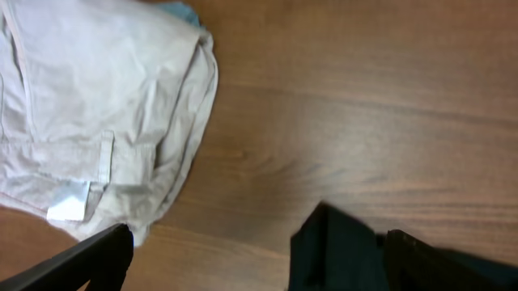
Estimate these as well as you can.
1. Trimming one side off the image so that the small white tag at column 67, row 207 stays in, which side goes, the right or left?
Right.
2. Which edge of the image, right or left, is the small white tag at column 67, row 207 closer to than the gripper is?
Left.
